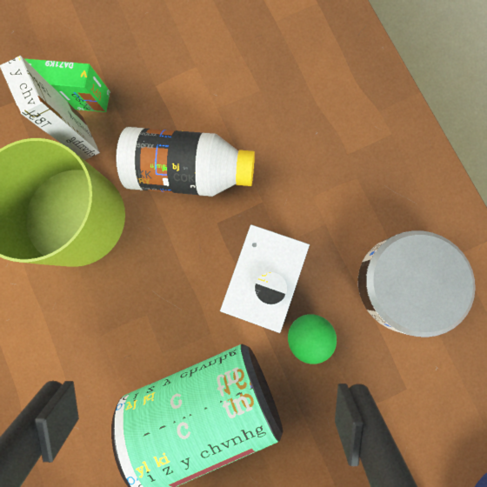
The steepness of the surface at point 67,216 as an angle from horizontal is 0°.
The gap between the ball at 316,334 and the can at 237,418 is 3.0 cm.
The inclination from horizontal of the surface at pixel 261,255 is 0°.
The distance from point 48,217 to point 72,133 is 8.5 cm.
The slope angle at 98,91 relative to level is 90°.
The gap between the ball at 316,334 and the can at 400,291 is 3.5 cm.
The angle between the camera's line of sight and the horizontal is 82°.
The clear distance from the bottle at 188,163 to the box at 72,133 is 4.2 cm.
